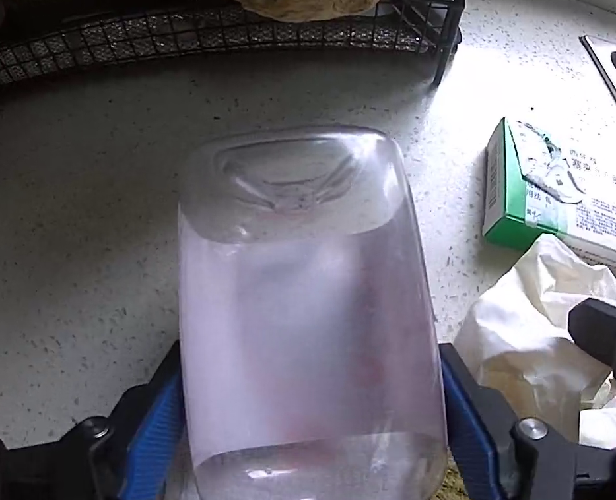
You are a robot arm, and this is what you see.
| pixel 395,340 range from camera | 8.9cm |
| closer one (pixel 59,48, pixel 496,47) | pixel 59,48 |
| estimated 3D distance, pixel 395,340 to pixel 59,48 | 20.8cm |
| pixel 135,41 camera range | 17.0cm |
